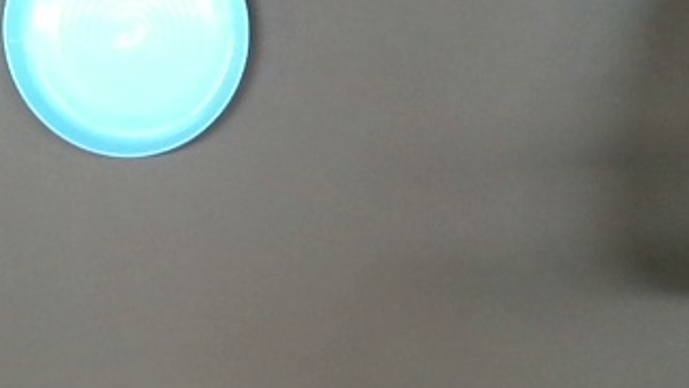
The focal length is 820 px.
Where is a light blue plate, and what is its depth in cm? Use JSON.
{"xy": [126, 32], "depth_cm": 62.0}
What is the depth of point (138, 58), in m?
0.62
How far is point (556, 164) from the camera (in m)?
0.62
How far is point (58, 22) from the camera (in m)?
0.62
